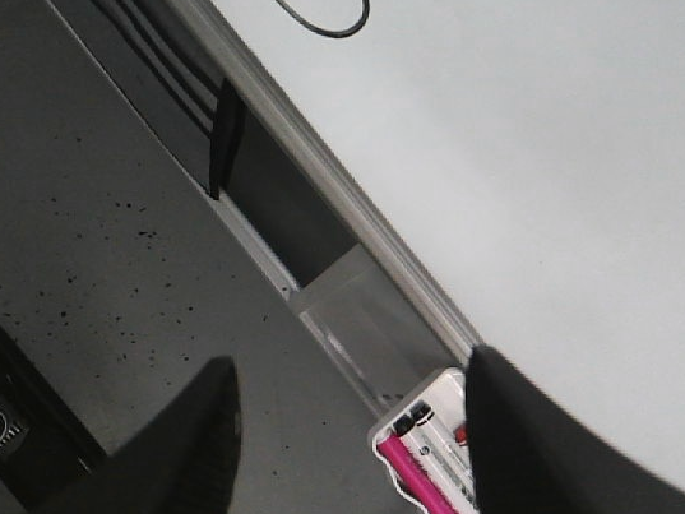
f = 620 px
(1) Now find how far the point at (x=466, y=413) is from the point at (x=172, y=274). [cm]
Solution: 103.5 centimetres
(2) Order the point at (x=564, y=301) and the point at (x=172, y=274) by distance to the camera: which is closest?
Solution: The point at (x=564, y=301)
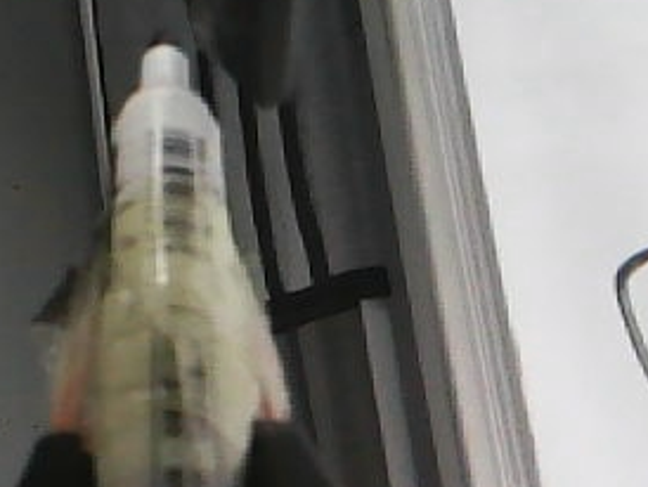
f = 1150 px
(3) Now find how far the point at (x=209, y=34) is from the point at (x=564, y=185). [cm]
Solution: 19.1 centimetres
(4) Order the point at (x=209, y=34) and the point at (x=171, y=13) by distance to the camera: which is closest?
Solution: The point at (x=209, y=34)
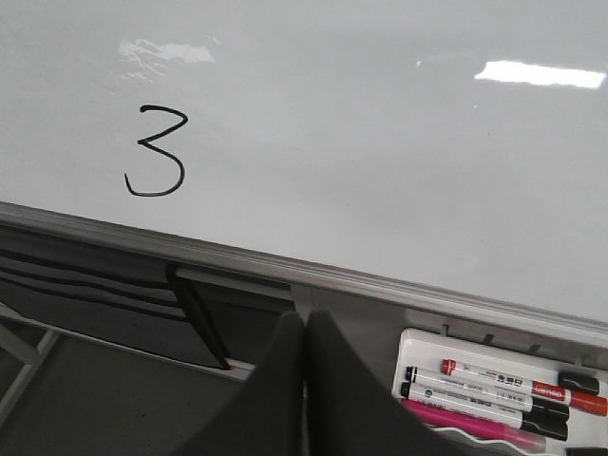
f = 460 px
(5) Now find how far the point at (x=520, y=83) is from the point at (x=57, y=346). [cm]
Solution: 132.7 centimetres
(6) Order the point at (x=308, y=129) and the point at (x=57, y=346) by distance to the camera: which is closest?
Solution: The point at (x=308, y=129)
